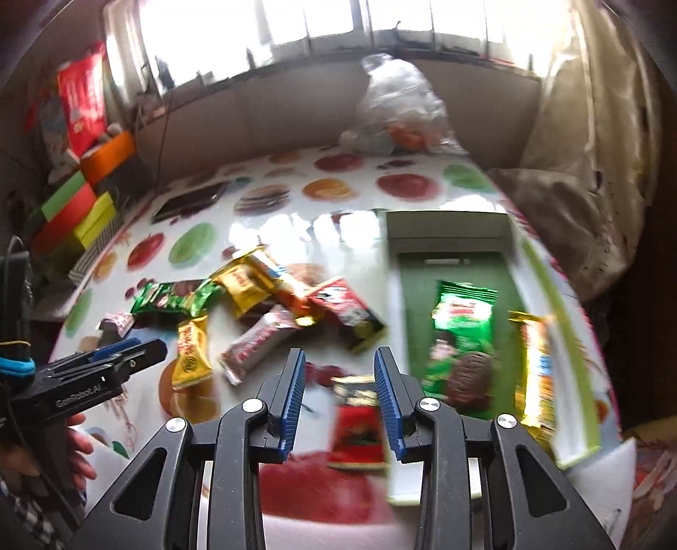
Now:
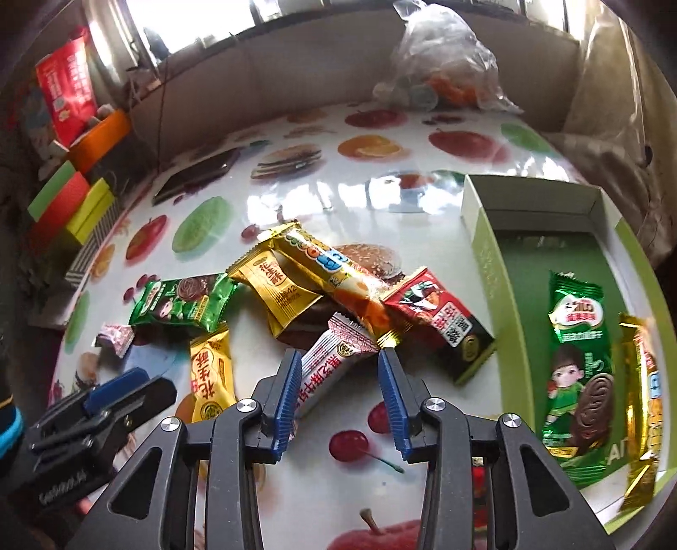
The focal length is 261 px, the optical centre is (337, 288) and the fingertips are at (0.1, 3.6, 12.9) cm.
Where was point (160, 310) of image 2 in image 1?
[158, 302]
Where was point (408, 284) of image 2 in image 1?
[324, 287]
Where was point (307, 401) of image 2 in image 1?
[253, 355]
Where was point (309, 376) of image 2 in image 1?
[254, 339]
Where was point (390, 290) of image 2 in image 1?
[310, 290]
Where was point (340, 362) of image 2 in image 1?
[274, 331]
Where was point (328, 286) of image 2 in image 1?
[273, 288]
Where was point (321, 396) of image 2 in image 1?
[265, 354]
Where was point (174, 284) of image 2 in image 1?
[170, 285]
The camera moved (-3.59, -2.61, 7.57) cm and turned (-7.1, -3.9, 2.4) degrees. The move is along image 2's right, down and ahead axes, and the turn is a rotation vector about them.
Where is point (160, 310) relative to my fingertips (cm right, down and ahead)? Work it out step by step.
Same point in image 1: (158, 302)
Lens distortion: significant, but it mostly cancels in the depth
Without the rotation = (158, 302) rotated by (7.1, 3.9, -2.4) degrees = (183, 277)
Shift in y = 277 − 310 = -33 px
Pixels from centre = 277 − 288 = -11 px
Depth = (focal length × move down − pixels from centre × move ahead) / shift = (261 × (-2.61) − (-11) × 7.57) / (-33) = (-681.21 − (-83.27)) / (-33) = -597.94 / (-33) = 18.1 cm
Right of the camera ≈ -14.8 cm
Down from the camera ≈ 1.9 cm
From the fingertips = (right, down, depth) − fingertips = (-14.8, 1.9, 18.1) − (0.1, 3.6, 12.9) = (-14.9, -1.7, 5.2) cm
Between the fingers? no
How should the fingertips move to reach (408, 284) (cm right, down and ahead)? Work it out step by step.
Same point in image 1: (324, 287)
Lens distortion: small
Without the rotation = (324, 287) rotated by (7.1, 3.9, -2.4) degrees = (341, 255)
Shift in x = 341 − 408 = -67 px
Pixels from centre = 341 − 337 = 4 px
Depth = (focal length × move right − pixels from centre × move ahead) / shift = (261 × (-3.59) − 4 × 7.57) / (-67) = (-936.99 − 30.28) / (-67) = -967.27 / (-67) = 14.4 cm
Right of the camera = (x − centre x) × depth / focal length = (408 − 337) × 14.4 / 261 = 3.9 cm
Down from the camera = (y − centre y) × depth / focal length = (284 − 288) × 14.4 / 261 = -0.2 cm
From the fingertips = (right, down, depth) − fingertips = (3.9, -0.2, 14.4) − (0.1, 3.6, 12.9) = (3.8, -3.8, 1.5) cm
Between the fingers? no
